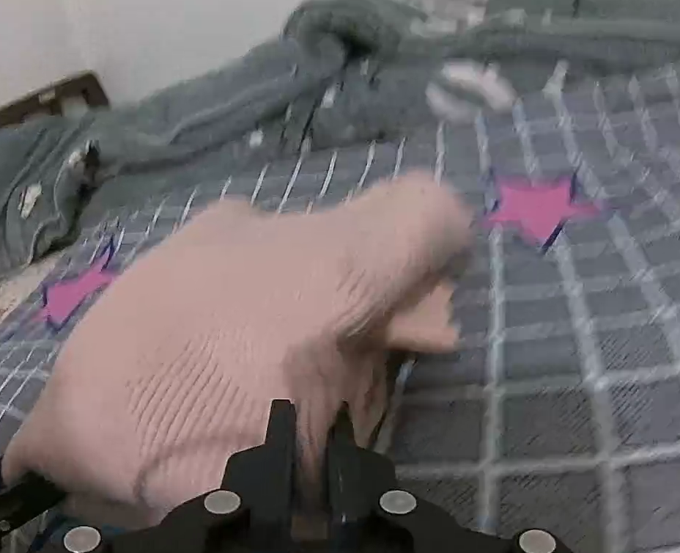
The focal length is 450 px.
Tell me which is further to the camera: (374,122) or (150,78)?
(150,78)

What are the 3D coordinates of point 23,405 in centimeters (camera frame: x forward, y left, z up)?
(26.7, 23.7, -9.5)

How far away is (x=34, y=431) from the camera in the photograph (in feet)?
0.518

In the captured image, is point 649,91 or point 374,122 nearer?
point 649,91

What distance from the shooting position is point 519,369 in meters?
0.179

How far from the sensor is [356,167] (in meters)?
0.475

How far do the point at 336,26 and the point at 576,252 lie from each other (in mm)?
404

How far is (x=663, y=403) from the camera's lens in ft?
0.430

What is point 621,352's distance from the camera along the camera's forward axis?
0.534ft

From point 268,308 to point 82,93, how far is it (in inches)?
49.66

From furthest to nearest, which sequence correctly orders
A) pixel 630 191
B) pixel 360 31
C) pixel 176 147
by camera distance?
pixel 176 147
pixel 360 31
pixel 630 191

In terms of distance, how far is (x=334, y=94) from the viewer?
50.5 centimetres

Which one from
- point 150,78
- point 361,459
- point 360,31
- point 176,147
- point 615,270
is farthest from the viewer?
point 150,78

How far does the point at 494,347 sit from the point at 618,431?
0.075 meters

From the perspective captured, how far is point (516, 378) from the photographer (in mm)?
174

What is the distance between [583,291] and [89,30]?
1375 millimetres

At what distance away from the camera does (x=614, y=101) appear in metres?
0.351

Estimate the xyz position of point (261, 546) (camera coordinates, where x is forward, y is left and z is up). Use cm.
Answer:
(6.8, 1.3, -4.7)

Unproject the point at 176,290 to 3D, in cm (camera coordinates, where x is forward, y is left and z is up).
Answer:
(21.9, 8.3, -0.7)

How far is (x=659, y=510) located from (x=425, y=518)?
9.2 centimetres

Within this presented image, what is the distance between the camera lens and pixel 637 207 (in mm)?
260

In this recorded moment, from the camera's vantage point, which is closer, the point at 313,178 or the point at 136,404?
the point at 136,404

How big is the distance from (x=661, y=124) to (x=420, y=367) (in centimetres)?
34.7
